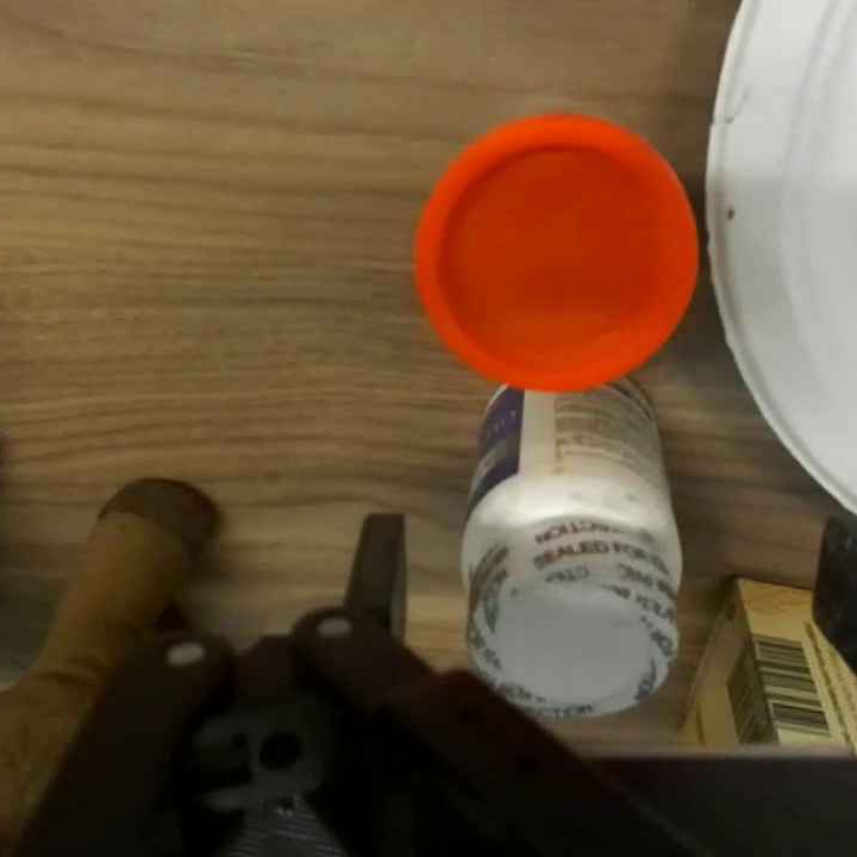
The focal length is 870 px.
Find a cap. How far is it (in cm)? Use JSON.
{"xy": [557, 230], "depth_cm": 15.6}
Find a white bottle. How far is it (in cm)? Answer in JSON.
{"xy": [573, 545], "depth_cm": 15.5}
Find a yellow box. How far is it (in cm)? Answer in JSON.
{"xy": [779, 694], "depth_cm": 21.1}
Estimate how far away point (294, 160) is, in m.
0.208
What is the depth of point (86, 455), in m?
0.257
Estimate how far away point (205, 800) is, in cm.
10.9
